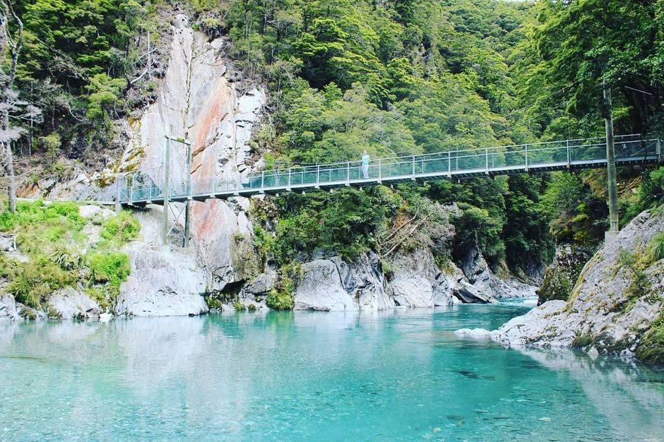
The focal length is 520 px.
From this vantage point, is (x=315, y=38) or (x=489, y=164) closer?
(x=489, y=164)

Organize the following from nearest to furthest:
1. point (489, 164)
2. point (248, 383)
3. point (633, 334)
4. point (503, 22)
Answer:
point (248, 383) → point (633, 334) → point (489, 164) → point (503, 22)

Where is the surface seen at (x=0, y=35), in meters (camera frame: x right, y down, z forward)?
(-15.22, -8.51, 23.92)

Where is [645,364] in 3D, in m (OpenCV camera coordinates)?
(5.79, 2.66, 9.64)

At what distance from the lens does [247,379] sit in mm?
8789

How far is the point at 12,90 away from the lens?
75.2ft

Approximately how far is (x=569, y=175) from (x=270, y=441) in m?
21.0

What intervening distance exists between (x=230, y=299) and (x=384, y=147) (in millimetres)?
10913

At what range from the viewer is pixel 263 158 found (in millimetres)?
28078

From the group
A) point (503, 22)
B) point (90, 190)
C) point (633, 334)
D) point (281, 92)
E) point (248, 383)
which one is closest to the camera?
point (248, 383)

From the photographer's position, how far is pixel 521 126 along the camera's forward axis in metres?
37.4

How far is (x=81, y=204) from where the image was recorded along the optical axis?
23188mm

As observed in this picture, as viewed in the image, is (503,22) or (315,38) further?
(503,22)

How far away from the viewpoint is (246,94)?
29.8 m

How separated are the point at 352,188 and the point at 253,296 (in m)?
6.88

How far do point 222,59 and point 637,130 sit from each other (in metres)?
22.4

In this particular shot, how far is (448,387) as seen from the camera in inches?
323

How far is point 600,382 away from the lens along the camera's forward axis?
8391 mm

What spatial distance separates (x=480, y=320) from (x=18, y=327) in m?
15.1

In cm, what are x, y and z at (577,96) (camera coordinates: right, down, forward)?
(714, -363, 1516)

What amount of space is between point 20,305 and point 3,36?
13.6 m

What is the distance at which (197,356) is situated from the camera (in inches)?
431
